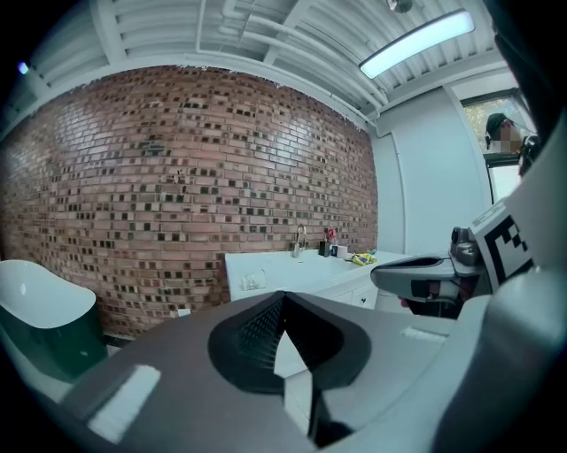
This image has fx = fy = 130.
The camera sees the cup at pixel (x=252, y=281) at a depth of 46.8 centimetres.
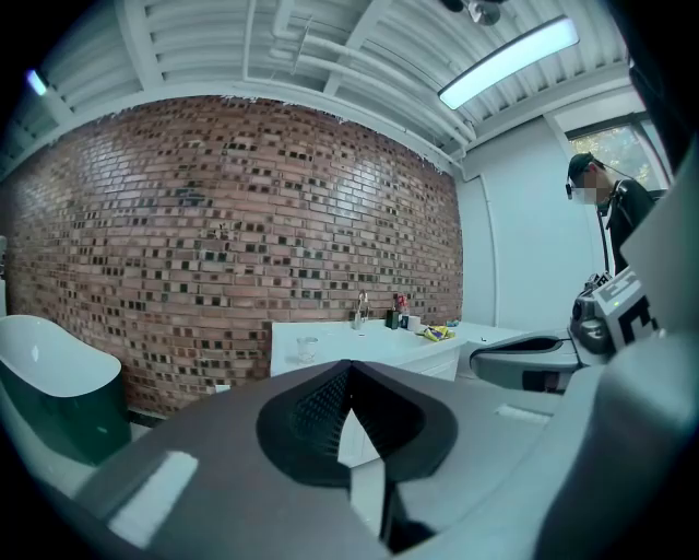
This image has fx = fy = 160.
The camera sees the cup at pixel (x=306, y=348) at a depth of 51.3 centimetres.
